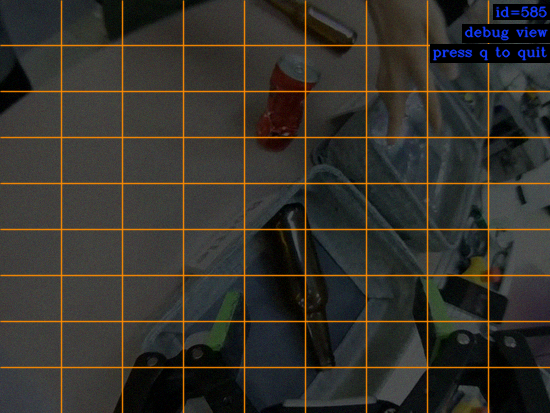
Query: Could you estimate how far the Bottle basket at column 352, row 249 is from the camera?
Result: Estimated at 40.3 cm.
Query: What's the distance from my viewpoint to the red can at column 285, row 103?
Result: The depth is 33.9 cm.
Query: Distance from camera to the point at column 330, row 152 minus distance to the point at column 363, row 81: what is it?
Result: Around -12.4 cm, I think.
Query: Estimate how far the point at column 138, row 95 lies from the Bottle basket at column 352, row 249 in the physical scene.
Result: Approximately 35.0 cm.
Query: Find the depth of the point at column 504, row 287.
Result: 71.6 cm from the camera.
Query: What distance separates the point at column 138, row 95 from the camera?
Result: The depth is 36.1 cm.
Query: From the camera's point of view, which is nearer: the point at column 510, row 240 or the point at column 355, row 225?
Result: It's the point at column 355, row 225.
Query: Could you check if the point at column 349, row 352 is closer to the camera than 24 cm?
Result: No.
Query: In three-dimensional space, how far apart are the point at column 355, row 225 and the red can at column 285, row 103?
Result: Approximately 17.4 cm.
